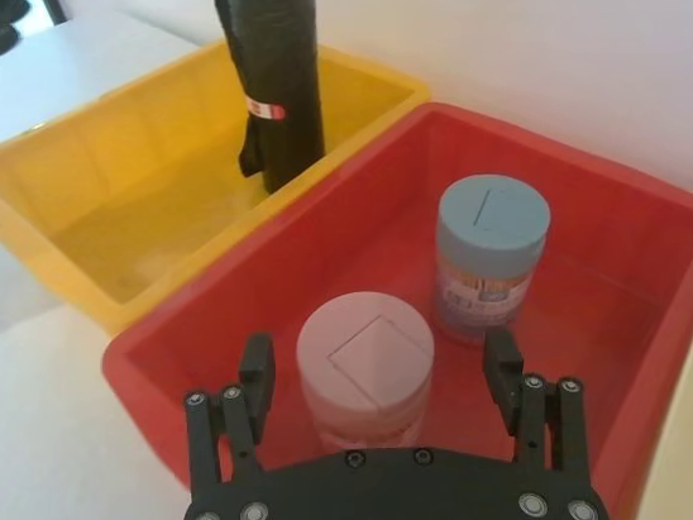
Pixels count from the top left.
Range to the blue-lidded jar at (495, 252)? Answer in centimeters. about 20.6 cm
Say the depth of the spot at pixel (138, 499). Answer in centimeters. about 23.1 cm
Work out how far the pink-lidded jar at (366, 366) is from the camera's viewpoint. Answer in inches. about 6.7 in
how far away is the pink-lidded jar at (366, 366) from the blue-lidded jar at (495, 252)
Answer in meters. about 0.077 m
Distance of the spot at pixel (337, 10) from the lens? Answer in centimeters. about 37.7 cm
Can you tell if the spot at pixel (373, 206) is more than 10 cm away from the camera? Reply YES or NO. YES
